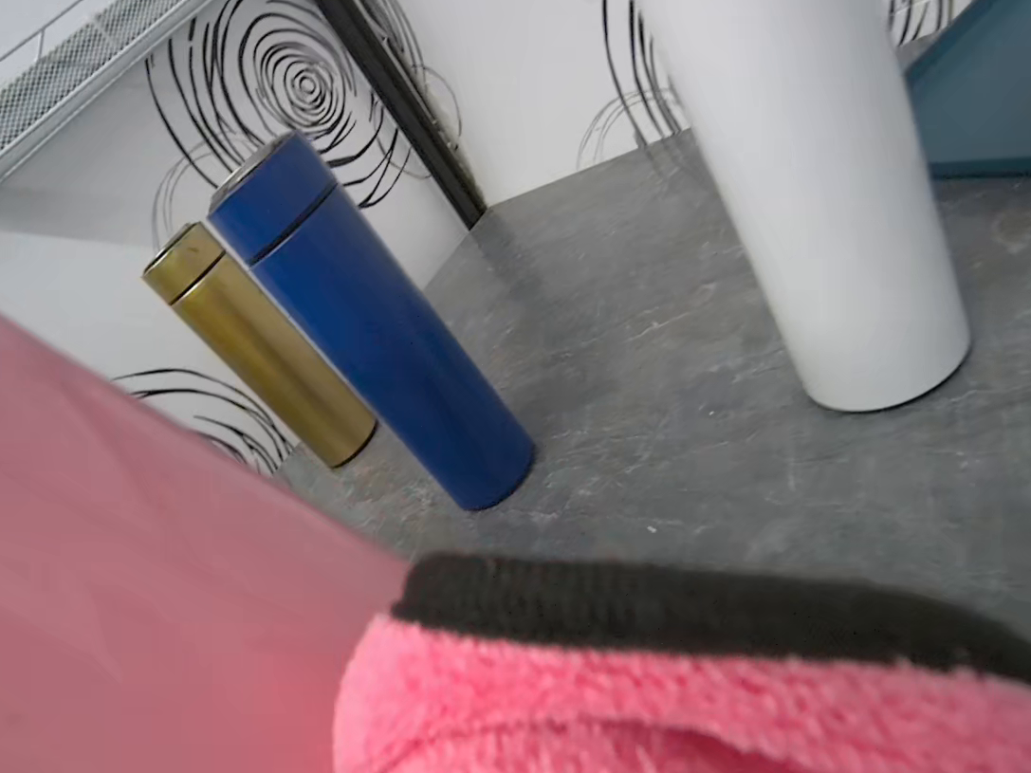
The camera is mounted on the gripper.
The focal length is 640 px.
Operator: On the screen, which way vertically is the lid at [280, 185] from the pink fluffy cloth at [602, 738]? Up or down?
Robot: Up.
Operator: Assuming the camera doesn't move, which way should the lid at [280, 185] be pushed sideways so it sits in the horizontal centre of the image?
Robot: Right.
Operator: What is the depth of the pink fluffy cloth at [602, 738] relative to the lid at [280, 185], as seen from the camera: farther or closer?
Robot: Closer.
Operator: Is the pink fluffy cloth at [602, 738] to the left or right of the lid at [280, 185] in the image?
Robot: Right.
